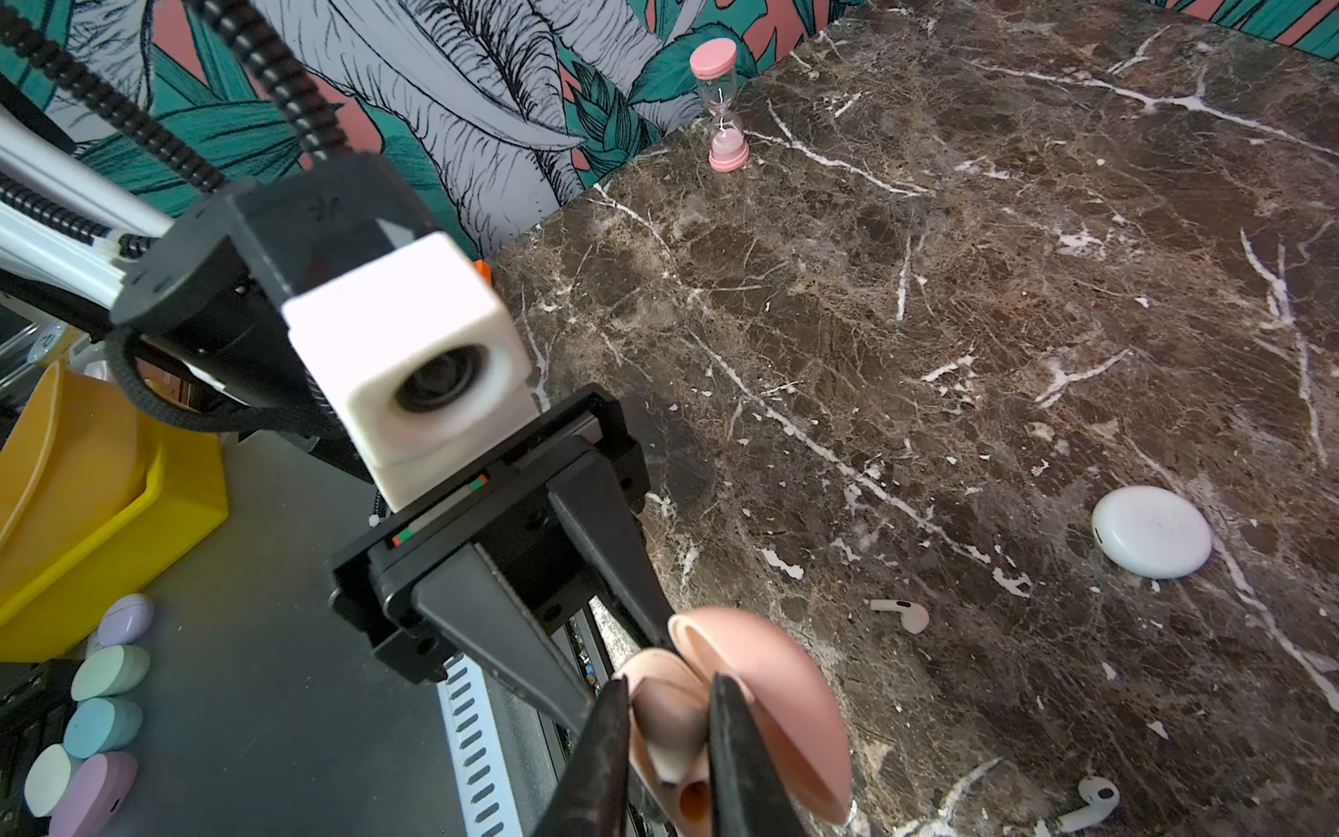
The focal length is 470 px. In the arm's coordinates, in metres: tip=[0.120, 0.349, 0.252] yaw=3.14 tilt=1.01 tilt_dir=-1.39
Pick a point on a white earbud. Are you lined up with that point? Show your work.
White earbud: pixel (1099, 792)
Going straight down, the gripper lands at: (663, 702)
Error right in the picture: about 0.159 m
Error up in the picture: about -0.034 m
Picture right, in the arm's axes = (cos(yaw), sin(yaw)) = (cos(3.14), sin(3.14)) = (-1.000, 0.002)
Picture up, in the arm's axes = (-sin(yaw), cos(yaw)) = (-0.002, -1.000)
Move = error right * picture right + error up * picture up = 0.159 * (-1.000, 0.002) + (-0.034) * (-0.002, -1.000) = (-0.159, 0.034) m
New position = tip + move = (0.120, 0.349) + (-0.159, 0.034) = (-0.039, 0.383) m
Length of the move = sqrt((-0.159)^2 + 0.034^2) = 0.163 m
Lined up (within 0.02 m)? 0.163 >= 0.02, so no
